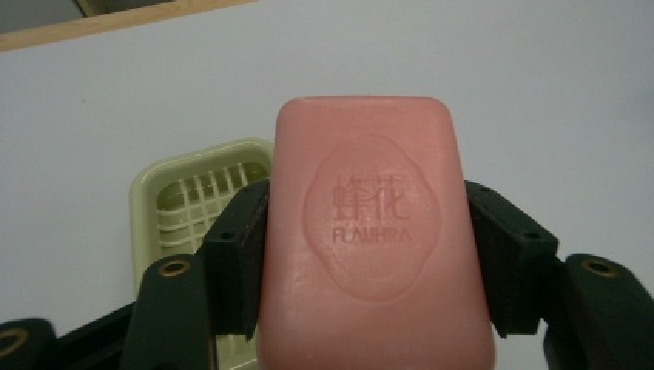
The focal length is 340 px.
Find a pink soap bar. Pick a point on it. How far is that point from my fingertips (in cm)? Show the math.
Where the fingertips would meet: pixel (355, 207), depth ≈ 11.4 cm
Pink soap bar: pixel (374, 299), depth ≈ 7.3 cm
Forward = object depth − fingertip depth = 7.3 − 11.4 = -4.1 cm
Right of the fingertips ≈ 0.1 cm
Down from the fingertips ≈ 1.7 cm
Total distance = √(forward² + right² + down²) = √((-4.1)² + 0.1² + 1.7²) = 4.4 cm
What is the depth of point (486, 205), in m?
0.084
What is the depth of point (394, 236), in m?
0.078
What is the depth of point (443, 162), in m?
0.087
